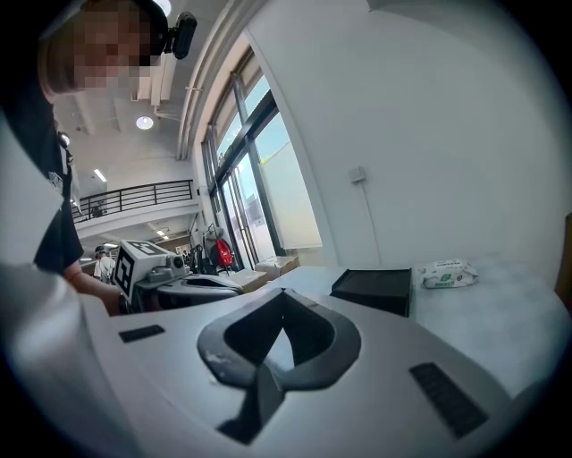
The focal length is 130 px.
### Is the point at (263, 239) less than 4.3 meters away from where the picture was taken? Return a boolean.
true

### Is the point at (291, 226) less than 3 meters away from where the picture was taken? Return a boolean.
true

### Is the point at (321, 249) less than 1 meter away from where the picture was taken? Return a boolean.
false

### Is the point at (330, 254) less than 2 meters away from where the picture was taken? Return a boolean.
true

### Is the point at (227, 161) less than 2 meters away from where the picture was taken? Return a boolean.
false

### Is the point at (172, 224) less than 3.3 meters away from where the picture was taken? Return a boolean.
false

